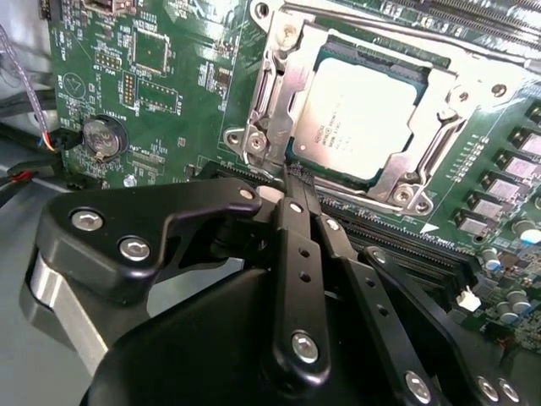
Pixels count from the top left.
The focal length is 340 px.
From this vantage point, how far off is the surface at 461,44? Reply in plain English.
From the viewpoint of this photo, the surface at 461,44 is 11.7 cm away.

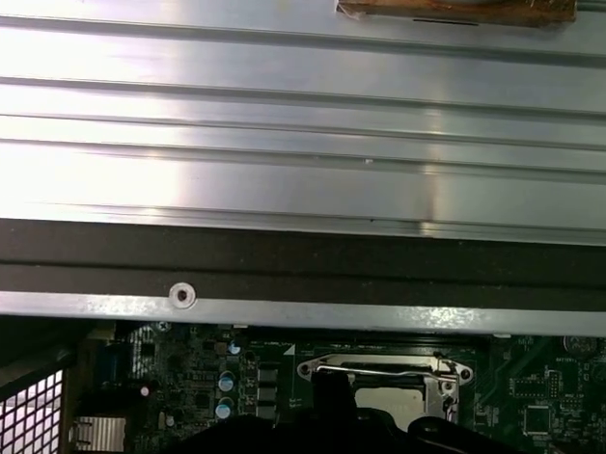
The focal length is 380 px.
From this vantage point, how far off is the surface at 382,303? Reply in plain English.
From the viewpoint of this photo, the surface at 382,303 is 7.5 cm away.

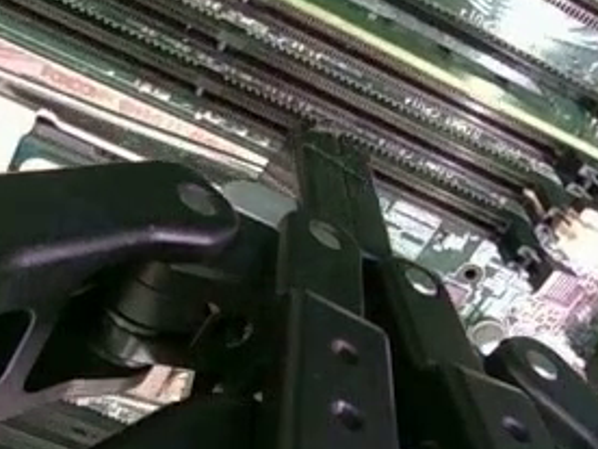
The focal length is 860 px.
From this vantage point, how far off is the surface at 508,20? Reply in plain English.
From the viewpoint of this photo, the surface at 508,20 is 16.4 cm away.

